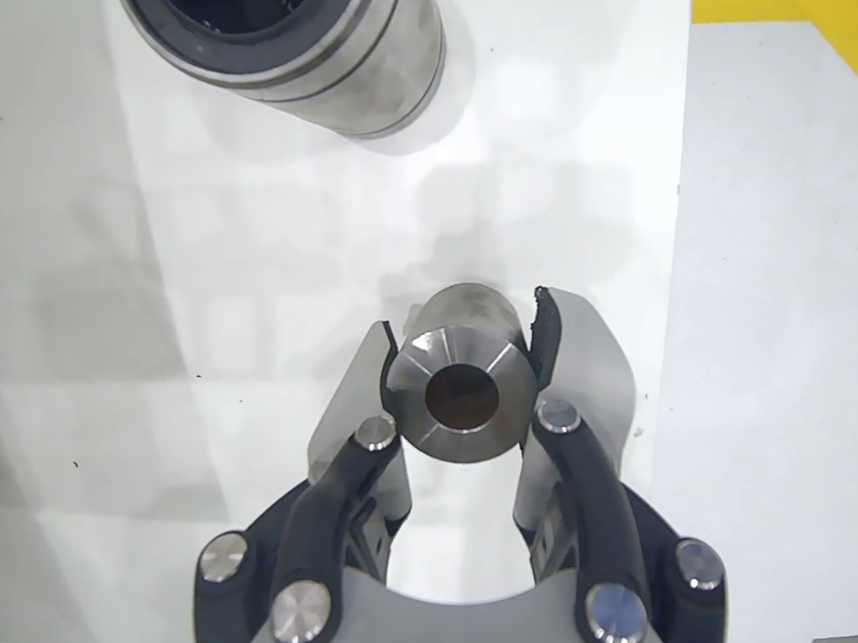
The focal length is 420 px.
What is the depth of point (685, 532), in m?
0.829
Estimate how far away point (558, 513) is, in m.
0.079
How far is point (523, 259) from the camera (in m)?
0.141
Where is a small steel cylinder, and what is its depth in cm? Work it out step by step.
Position in the image: (463, 397)
Opposite edges: (389, 395), (526, 357)
Size in pixels = √((526 - 389)² + (395 - 357)²) = 142 px
Real size ≈ 3.4 cm
Depth = focal length · real size / size in pixels = 420 · 3.4 / 142 = 10.1 cm
